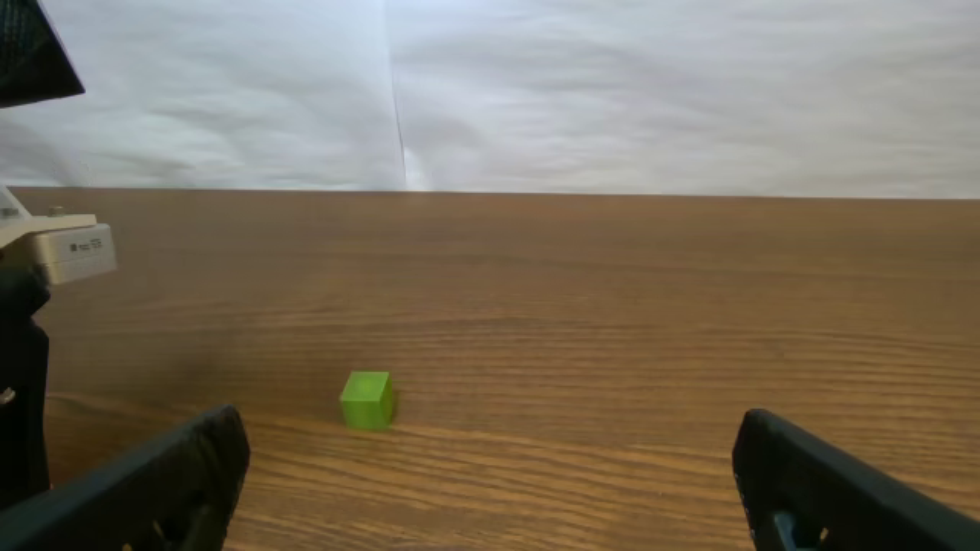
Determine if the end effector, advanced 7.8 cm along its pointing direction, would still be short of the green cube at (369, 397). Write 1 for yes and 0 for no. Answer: 1
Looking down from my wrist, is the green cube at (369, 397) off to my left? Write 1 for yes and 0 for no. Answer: 1
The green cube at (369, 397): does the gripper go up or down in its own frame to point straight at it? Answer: down
